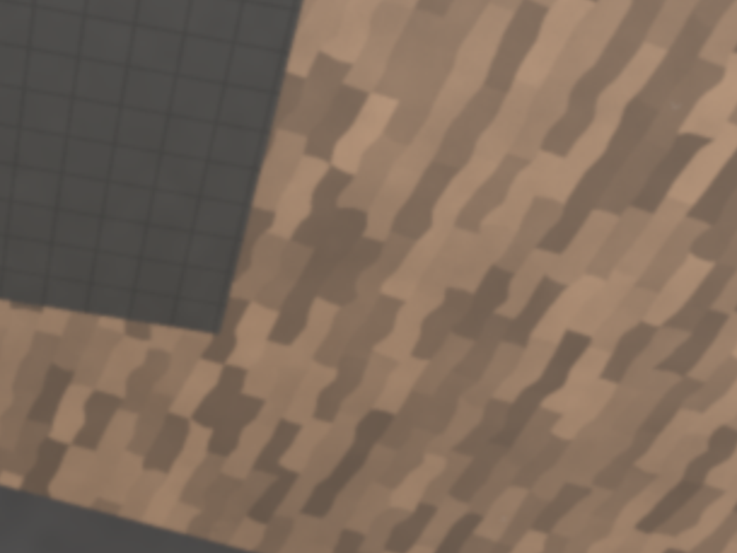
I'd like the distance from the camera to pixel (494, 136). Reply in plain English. Seen from the camera, pixel (494, 136) lies at a depth of 16.5 inches.
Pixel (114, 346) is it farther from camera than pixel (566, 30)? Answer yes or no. Yes
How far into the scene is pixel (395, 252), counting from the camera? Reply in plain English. Seen from the camera, pixel (395, 252) lies at a depth of 17.6 inches.
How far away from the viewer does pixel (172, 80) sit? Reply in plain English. The distance from the camera to pixel (172, 80) is 15.9 inches.
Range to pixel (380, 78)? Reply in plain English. From where the picture was taken, pixel (380, 78) is about 16.0 inches away.
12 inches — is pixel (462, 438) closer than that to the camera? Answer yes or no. No
